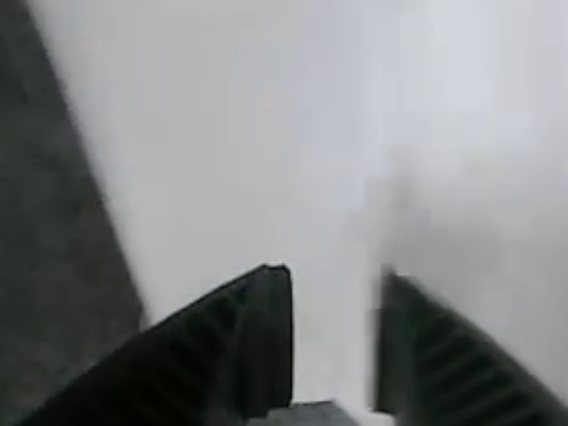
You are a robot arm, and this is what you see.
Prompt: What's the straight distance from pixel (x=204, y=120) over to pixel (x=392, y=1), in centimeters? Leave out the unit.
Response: 3.8

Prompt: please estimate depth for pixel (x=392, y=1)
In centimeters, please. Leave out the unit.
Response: 14.3

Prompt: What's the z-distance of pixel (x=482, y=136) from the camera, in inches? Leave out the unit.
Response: 6.1

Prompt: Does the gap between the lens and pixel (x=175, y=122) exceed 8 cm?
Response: Yes.

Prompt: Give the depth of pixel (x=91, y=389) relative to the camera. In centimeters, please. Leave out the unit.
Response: 10.6

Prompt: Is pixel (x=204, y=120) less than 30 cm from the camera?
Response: Yes.

